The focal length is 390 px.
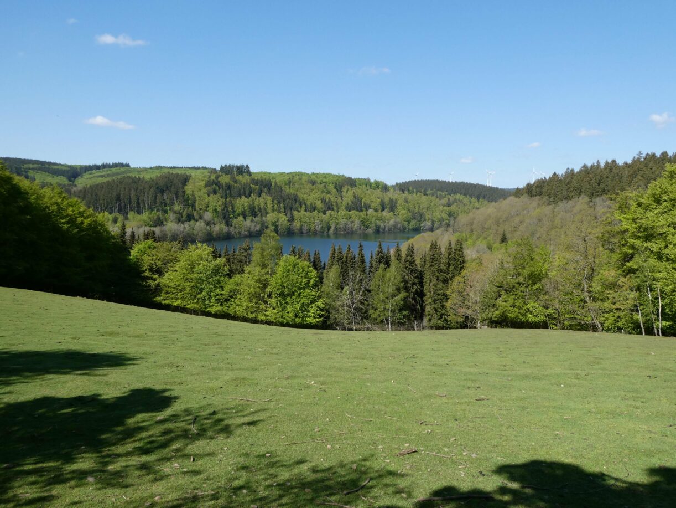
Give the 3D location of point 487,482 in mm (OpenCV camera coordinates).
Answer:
(2550, 3908, 6590)

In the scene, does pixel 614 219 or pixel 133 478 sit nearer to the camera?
pixel 133 478

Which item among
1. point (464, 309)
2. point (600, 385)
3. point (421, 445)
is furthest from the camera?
point (464, 309)

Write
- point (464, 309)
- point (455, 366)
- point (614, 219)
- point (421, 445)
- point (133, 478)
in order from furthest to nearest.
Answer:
point (464, 309) > point (614, 219) > point (455, 366) > point (421, 445) > point (133, 478)

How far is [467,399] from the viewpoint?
37.8ft

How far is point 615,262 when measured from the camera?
33.9 meters

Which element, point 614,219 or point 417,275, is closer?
point 614,219

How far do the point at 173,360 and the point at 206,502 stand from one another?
374 inches

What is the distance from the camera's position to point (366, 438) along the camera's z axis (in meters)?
8.40

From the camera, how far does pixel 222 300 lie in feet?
205

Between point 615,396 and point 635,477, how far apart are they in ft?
18.9

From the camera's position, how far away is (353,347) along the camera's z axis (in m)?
21.3

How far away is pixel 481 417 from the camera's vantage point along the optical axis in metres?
9.96

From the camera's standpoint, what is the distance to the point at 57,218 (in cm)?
4512

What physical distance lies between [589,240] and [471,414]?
35.4 metres

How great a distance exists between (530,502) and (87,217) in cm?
5858

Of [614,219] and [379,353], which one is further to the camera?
[614,219]

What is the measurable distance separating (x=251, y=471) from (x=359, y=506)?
2002 millimetres

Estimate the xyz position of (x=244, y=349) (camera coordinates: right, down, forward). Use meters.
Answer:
(-4.35, 4.42, 17.88)

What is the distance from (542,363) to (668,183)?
2116cm

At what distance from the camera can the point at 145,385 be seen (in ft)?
35.2

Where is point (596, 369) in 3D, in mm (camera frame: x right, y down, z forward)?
(10411, 4655, 15508)

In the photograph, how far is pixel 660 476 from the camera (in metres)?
7.01
